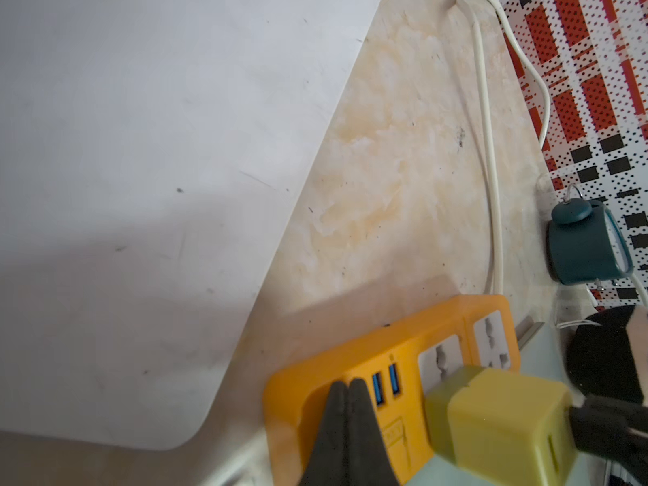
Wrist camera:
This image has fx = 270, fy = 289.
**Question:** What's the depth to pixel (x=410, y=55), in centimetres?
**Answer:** Approx. 20.9 centimetres

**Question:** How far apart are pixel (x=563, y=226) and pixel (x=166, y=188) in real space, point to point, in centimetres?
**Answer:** Approx. 38.2 centimetres

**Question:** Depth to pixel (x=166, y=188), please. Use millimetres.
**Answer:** Approx. 93 millimetres

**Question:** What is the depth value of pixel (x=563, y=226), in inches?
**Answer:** Approx. 11.5 inches

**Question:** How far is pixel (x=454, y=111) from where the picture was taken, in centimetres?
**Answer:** Approx. 23.3 centimetres

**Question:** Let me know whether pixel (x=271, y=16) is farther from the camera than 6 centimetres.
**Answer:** Yes

